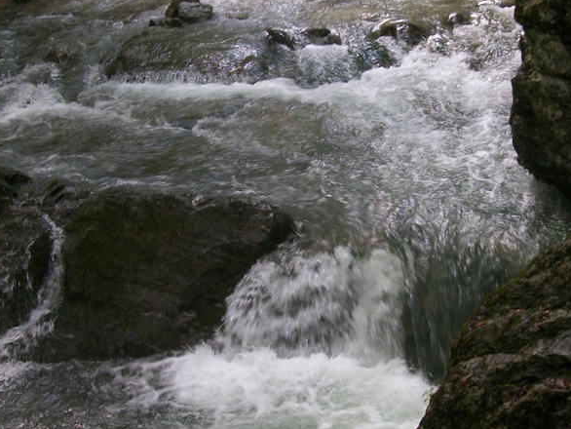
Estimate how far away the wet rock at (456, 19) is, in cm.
821.1
